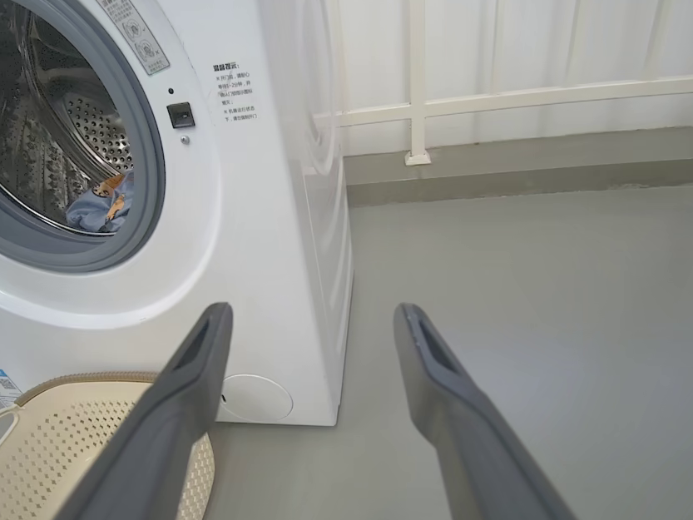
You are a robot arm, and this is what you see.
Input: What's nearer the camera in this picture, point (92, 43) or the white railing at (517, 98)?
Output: point (92, 43)
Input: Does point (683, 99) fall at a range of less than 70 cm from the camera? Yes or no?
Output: no
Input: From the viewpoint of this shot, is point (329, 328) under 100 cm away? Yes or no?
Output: yes
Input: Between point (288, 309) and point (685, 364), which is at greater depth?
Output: point (685, 364)
